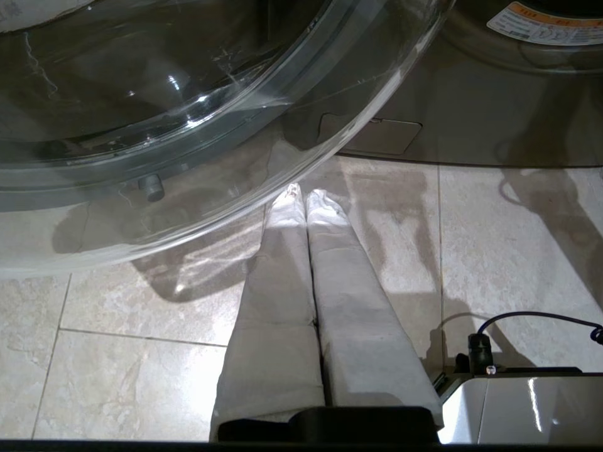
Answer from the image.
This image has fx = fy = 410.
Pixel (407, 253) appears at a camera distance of 79 centimeters.
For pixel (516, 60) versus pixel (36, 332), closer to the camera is pixel (516, 60).
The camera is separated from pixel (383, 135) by 75 centimeters.
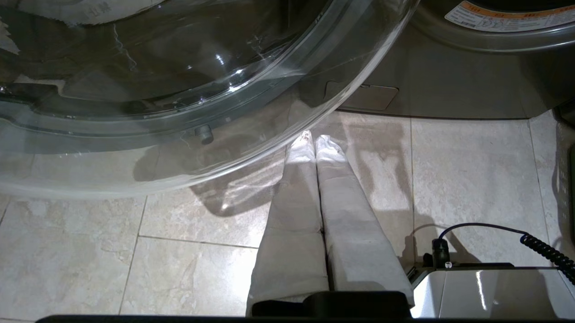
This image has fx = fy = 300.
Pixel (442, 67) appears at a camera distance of 61 centimeters.
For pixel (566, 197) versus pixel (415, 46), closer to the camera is pixel (415, 46).
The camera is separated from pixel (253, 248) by 71 centimeters.
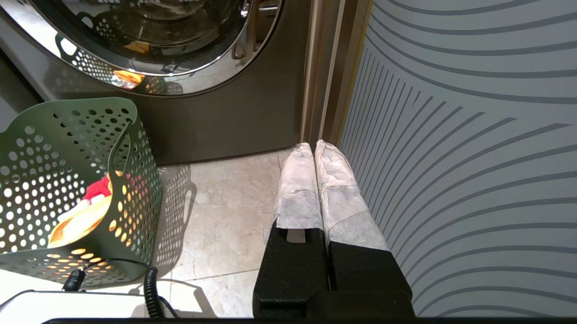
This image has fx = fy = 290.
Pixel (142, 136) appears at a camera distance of 71 centimeters.
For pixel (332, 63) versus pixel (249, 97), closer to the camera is pixel (332, 63).
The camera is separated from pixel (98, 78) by 67 centimeters.
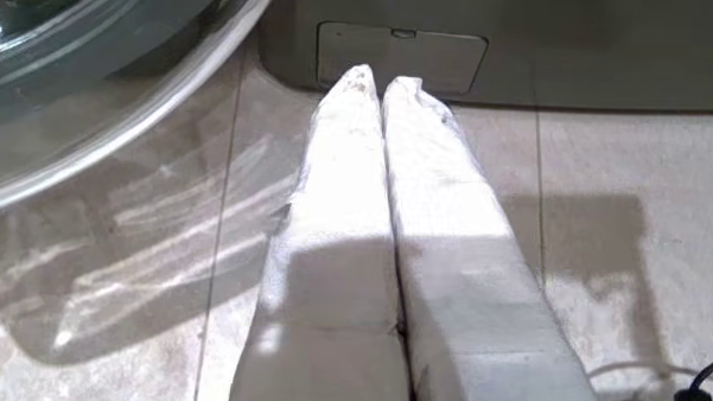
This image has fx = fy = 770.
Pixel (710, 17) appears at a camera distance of 71 centimeters.
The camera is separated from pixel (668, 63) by 79 centimeters.
